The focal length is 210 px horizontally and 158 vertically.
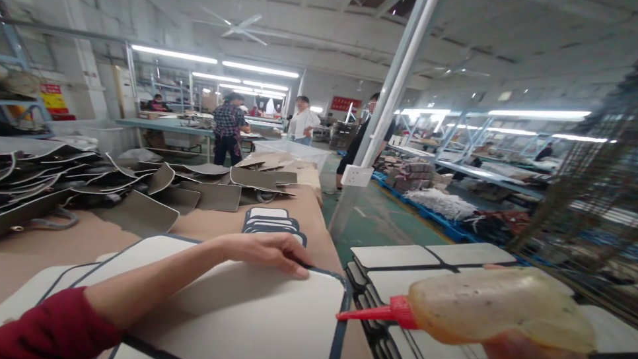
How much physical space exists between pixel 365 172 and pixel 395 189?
10.269 feet

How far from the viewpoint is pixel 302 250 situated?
25.8 cm

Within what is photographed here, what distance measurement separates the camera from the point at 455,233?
2500mm

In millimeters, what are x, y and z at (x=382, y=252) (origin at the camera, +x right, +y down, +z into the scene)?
(244, 380, 825)

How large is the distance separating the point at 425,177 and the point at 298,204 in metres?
2.73

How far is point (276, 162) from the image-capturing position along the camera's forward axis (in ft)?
5.29

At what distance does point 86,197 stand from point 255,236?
3.111ft

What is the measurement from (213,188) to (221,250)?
76.8 cm

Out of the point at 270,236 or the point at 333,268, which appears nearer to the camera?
the point at 270,236

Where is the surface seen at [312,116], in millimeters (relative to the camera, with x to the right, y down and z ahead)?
(-101, -1124, 2804)

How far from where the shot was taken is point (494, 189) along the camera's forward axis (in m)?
3.98

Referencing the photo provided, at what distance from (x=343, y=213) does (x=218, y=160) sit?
3030mm

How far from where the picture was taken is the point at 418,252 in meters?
0.87

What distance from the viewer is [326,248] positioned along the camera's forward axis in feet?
2.48

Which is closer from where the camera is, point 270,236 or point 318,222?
point 270,236

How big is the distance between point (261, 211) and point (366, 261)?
45.7 cm

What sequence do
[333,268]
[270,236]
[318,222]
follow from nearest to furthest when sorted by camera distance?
[270,236] → [333,268] → [318,222]

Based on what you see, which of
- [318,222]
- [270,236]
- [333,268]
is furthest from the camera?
[318,222]

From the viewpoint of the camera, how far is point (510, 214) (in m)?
2.41

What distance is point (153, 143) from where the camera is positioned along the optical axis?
3468 mm

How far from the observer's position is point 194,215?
81.9 cm

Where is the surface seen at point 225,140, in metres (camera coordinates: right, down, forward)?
(-1.303, -0.732, 2.809)
